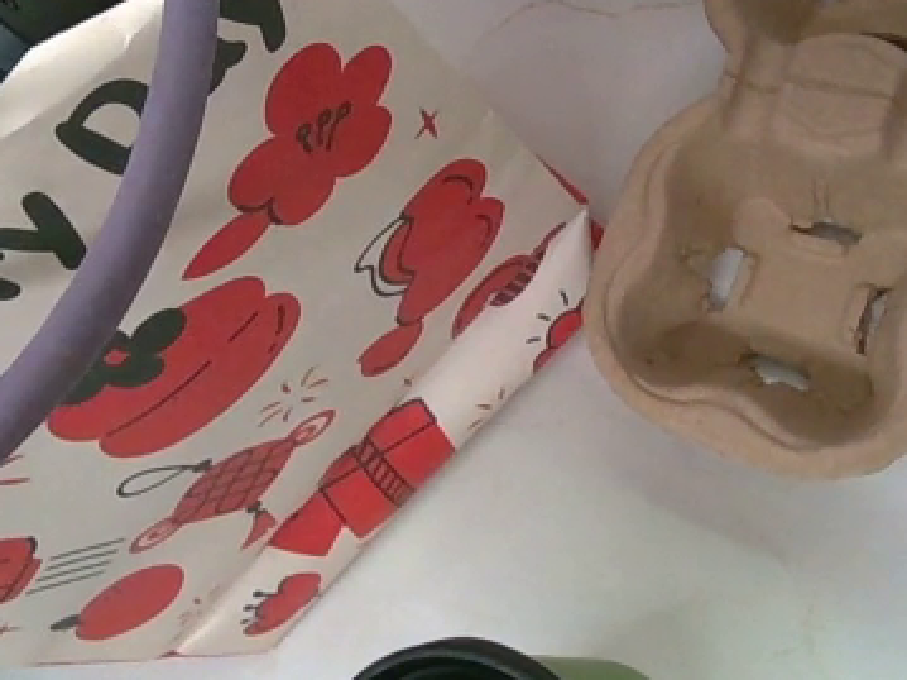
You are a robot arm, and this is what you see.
Question: Position of the brown cup carrier w.r.t. the fingertips, camera axes x right, y up, z backward, in cm.
Answer: [11.4, 5.0, -22.1]

